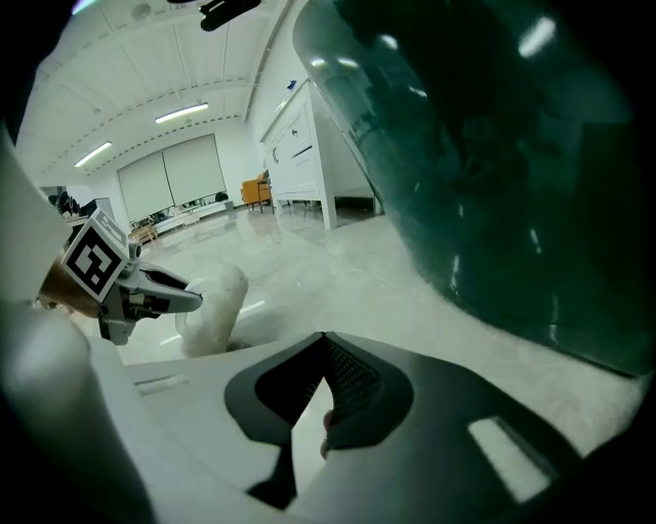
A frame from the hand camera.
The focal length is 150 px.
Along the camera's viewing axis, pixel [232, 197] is 412.6 cm out.
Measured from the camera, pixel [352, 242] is 59.6 cm away.
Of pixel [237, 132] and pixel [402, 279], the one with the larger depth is pixel [237, 132].
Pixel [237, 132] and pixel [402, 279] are 562.8 cm apart.
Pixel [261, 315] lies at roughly 30.8 cm from the camera.
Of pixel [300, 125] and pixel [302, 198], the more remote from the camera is pixel [302, 198].
